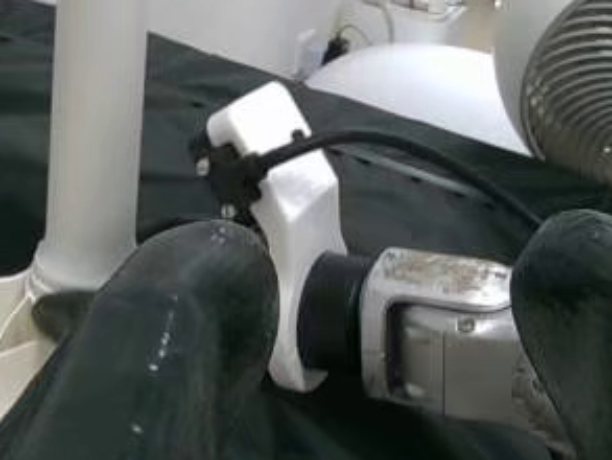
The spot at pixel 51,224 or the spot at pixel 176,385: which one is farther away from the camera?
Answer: spot at pixel 51,224
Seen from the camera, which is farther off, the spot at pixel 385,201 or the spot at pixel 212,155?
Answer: spot at pixel 385,201
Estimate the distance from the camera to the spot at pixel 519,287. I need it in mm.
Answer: 103
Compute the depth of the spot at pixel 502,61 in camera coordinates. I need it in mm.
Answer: 691
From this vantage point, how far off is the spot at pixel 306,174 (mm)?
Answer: 323
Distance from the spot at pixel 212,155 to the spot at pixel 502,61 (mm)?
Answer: 436
